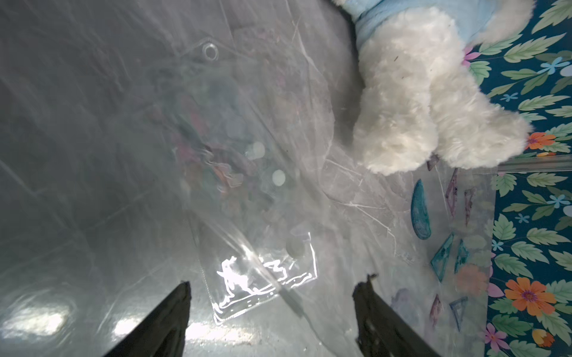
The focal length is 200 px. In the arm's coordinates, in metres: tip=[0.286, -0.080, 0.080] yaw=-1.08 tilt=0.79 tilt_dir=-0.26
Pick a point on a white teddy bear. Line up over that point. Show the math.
White teddy bear: at (427, 110)
Spot straight below the gripper: (224, 256)
Offset right in the image ≈ 0.153 m
Offset up in the image ≈ 0.113 m
Image right, in the arm's axes = (cos(yaw), sin(yaw)) = (cos(-1.08), sin(-1.08)) = (0.471, -0.882)
Image up, in the arm's axes = (-sin(yaw), cos(yaw)) = (0.882, 0.471)
Move = offset right × image right + offset up × image up = 0.153 × (0.471, -0.882) + 0.113 × (0.882, 0.471) = (0.172, -0.082) m
New position = tip + move = (0.286, -0.080) + (0.172, -0.082) = (0.458, -0.162) m
Distance to move = √(0.172² + (-0.082)²) = 0.191 m
Lined up before the move (within 0.02 m)? 0.191 ≥ 0.02, so no
